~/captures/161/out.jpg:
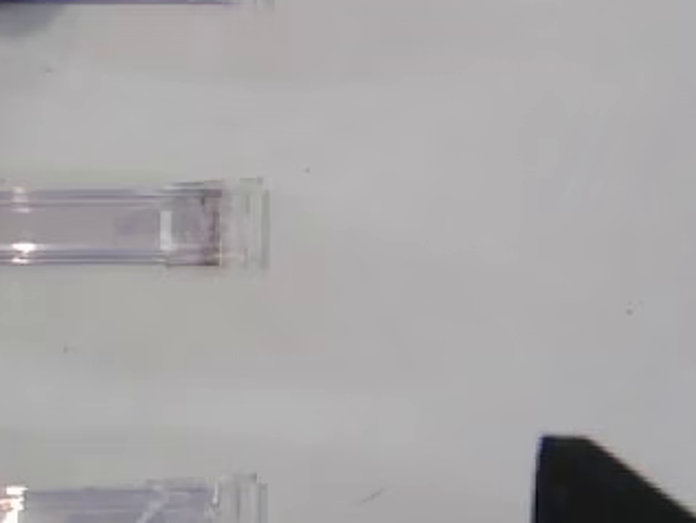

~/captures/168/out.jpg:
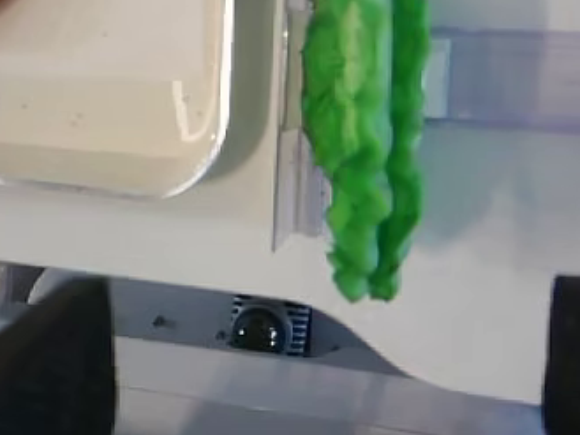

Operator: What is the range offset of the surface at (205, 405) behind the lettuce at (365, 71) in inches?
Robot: By about 16.7 in.
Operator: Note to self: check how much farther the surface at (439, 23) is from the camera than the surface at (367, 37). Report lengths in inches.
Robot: The gap is 4.5 in.
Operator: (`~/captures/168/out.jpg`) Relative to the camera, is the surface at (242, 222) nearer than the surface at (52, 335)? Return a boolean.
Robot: False
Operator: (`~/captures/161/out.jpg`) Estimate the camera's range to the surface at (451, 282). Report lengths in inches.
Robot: I'd say 15.6 in.
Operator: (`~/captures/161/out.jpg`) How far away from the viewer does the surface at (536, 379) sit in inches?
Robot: About 14.6 in.
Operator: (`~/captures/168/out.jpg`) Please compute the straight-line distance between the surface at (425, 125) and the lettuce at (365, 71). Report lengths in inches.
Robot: The distance is about 4.9 in.
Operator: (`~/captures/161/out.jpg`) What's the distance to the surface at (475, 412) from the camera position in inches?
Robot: Roughly 14.3 in.
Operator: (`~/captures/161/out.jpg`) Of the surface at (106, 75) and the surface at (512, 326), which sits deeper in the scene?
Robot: The surface at (106, 75).
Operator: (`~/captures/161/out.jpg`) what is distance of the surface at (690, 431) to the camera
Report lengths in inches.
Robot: 14.3 in or so.
